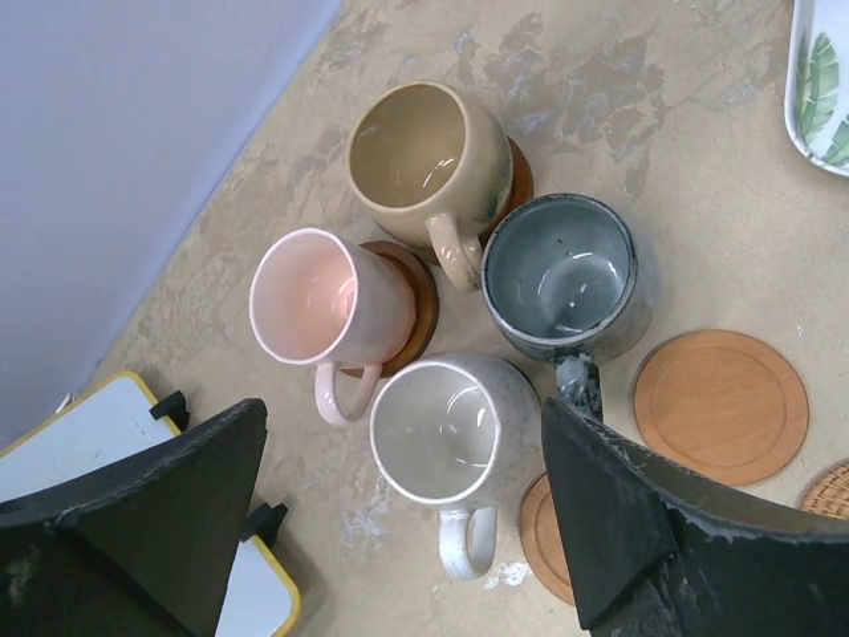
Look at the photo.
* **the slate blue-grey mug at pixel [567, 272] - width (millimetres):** 94
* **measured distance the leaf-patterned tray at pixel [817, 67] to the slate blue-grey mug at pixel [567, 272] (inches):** 7.3
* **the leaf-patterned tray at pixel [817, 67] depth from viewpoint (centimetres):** 30.0
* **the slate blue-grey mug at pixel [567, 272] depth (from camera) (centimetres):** 33.6
